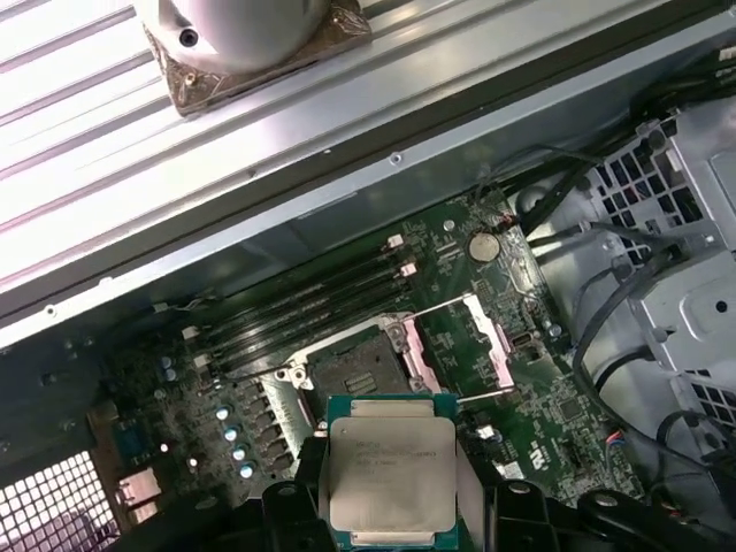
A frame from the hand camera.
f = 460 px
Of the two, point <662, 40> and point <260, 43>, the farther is point <260, 43>.
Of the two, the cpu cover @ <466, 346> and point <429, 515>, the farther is the cpu cover @ <466, 346>.
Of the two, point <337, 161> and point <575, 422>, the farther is point <575, 422>.
